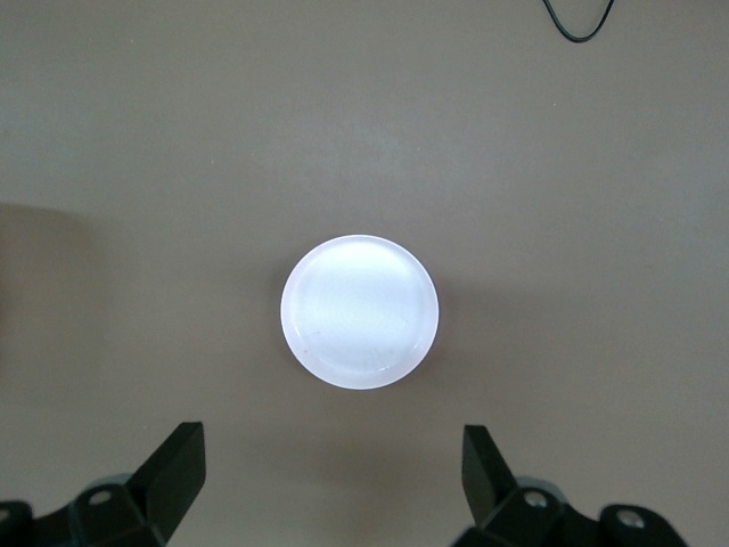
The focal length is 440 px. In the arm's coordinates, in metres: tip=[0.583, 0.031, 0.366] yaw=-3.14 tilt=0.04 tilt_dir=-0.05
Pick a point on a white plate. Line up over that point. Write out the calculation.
White plate: at (360, 299)
Spot straight below the gripper: (368, 290)
Error right in the picture ≈ -0.010 m
Error up in the picture ≈ -0.011 m
Picture right, in the arm's axes = (cos(yaw), sin(yaw)) = (cos(-3.14), sin(-3.14)) = (-1.000, -0.002)
Picture up, in the arm's axes = (-sin(yaw), cos(yaw)) = (0.002, -1.000)
Move = error right × picture right + error up × picture up = -0.010 × (-1.000, -0.002) + (-0.011) × (0.002, -1.000) = (0.010, 0.011) m
Goal = tip + move = (0.583, 0.031) + (0.010, 0.011) = (0.593, 0.042) m
Length of the move = √(0.010² + 0.011²) = 0.015 m
Lined up to begin with (within 0.02 m)? 0.015 < 0.02, so yes
